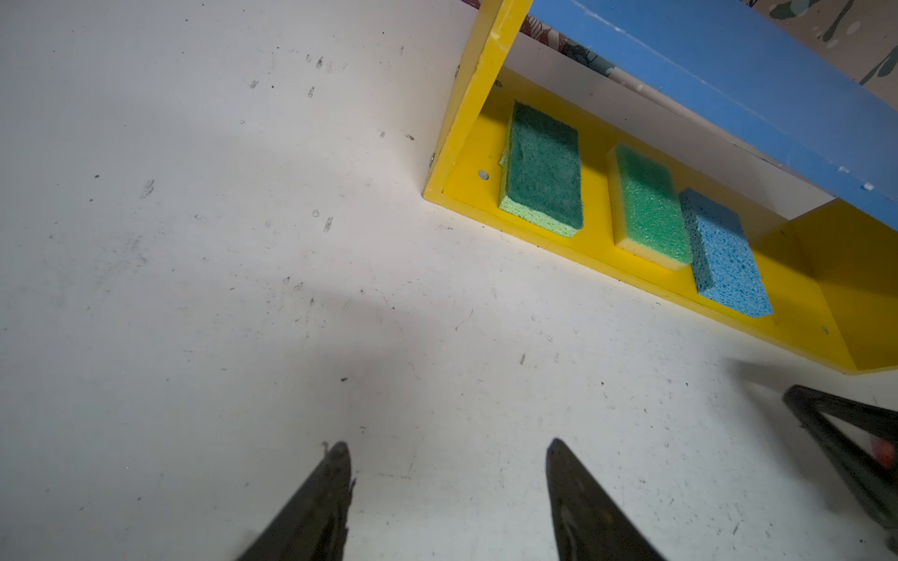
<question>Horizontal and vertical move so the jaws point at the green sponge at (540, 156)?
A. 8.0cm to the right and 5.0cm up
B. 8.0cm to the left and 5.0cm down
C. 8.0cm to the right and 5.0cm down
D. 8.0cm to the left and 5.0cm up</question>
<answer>A.</answer>
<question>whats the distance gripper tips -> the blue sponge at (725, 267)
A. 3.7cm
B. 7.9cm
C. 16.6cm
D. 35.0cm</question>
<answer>D.</answer>
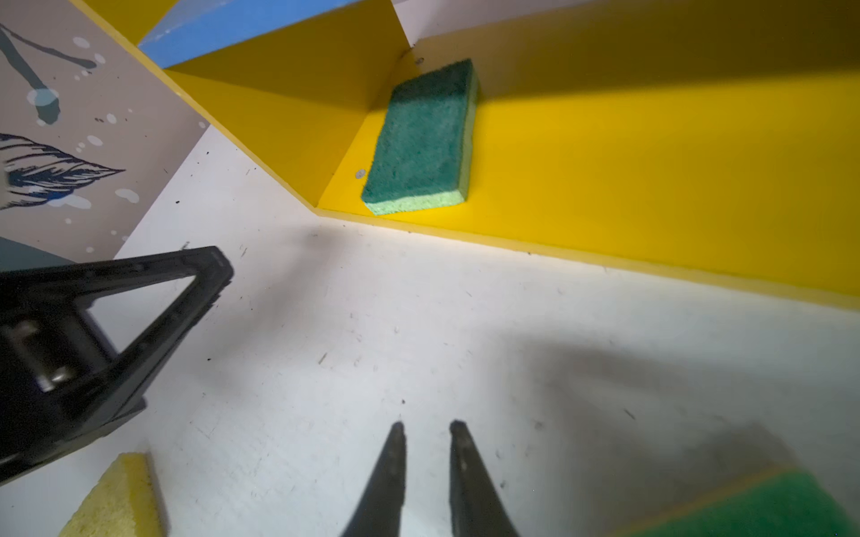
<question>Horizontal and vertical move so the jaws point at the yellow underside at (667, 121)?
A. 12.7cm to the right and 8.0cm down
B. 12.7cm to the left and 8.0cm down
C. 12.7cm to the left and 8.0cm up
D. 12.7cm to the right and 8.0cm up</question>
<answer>D.</answer>
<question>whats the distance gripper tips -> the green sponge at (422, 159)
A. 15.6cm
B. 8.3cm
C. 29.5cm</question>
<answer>A.</answer>
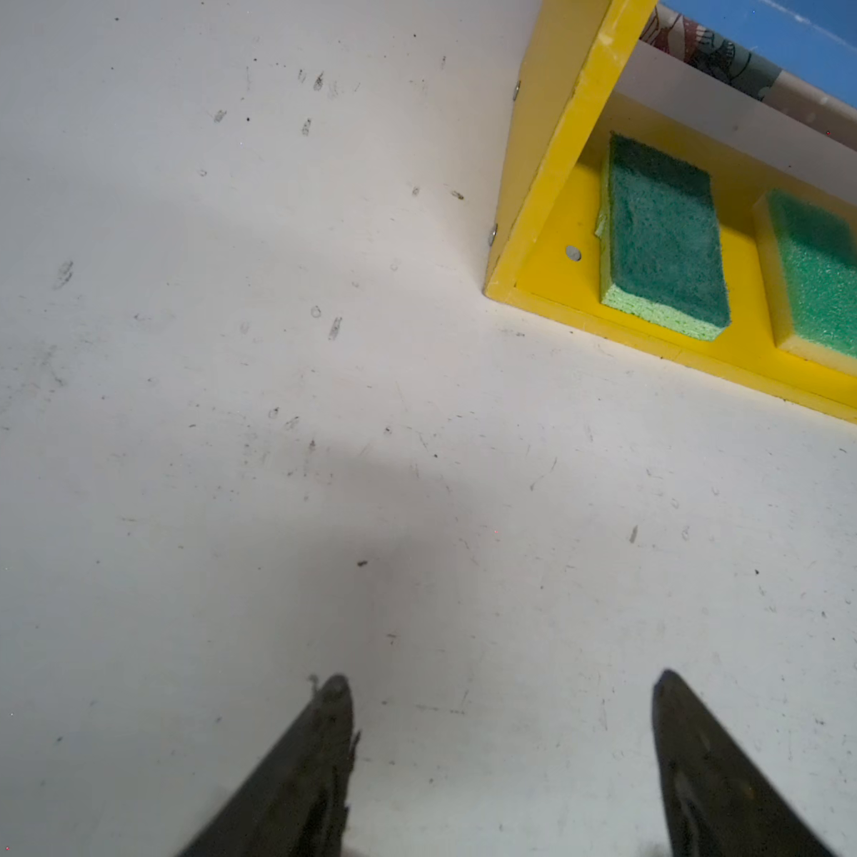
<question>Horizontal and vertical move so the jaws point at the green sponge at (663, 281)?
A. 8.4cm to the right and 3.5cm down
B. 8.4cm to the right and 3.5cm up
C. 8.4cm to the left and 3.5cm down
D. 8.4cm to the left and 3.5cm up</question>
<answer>B.</answer>
